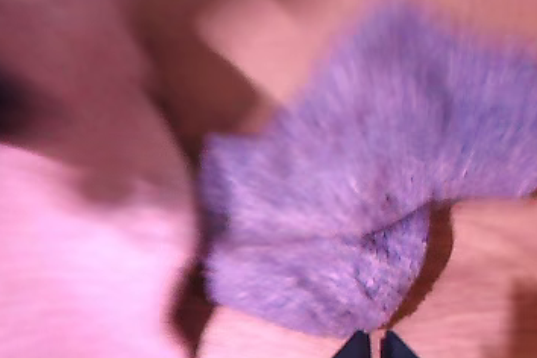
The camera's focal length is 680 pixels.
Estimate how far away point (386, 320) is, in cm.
24.5
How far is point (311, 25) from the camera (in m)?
0.305
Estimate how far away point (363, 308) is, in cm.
23.9
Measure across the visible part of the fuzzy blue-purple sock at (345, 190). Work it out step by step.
True size ≈ 16.6 cm
Edges: (215, 301), (521, 41)
Size in the image = √((521 - 215)² + (301 - 41)²) = 402 px
